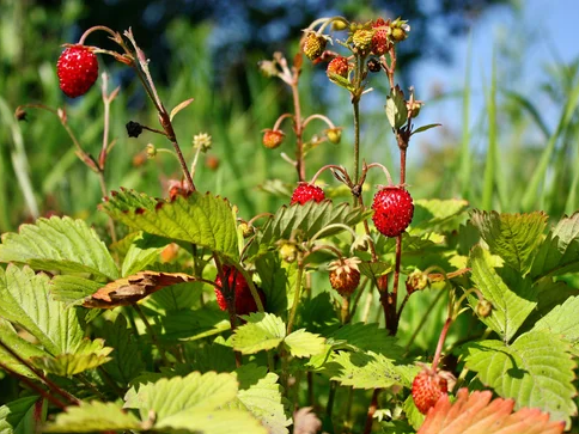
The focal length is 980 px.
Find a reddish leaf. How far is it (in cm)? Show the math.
Pixel: (134, 288)
Edge pixels: (83, 303), (195, 277)
Size in the image = √((195 - 83)² + (303 - 277)²) = 115 px
Real size ≈ 2.9 cm
Depth = focal length · real size / size in the image = 980 · 2.9 / 115 = 24.7 cm
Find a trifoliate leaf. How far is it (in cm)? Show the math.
Pixel: (180, 219)
Edge pixels: (103, 203), (236, 231)
Size in the image = √((236 - 103)² + (231 - 203)²) = 136 px
Real size ≈ 3.4 cm
Depth = focal length · real size / size in the image = 980 · 3.4 / 136 = 24.5 cm
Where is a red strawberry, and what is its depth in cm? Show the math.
Pixel: (77, 71)
Edge pixels: (72, 97), (80, 46)
Size in the image = √((80 - 72)² + (97 - 46)²) = 52 px
Real size ≈ 1.4 cm
Depth = focal length · real size / size in the image = 980 · 1.4 / 52 = 26.4 cm
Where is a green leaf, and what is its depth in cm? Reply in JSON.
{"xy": [205, 415], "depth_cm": 21.3}
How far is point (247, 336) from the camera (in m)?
0.242
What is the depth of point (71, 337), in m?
0.262
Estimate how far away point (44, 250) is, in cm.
28.0
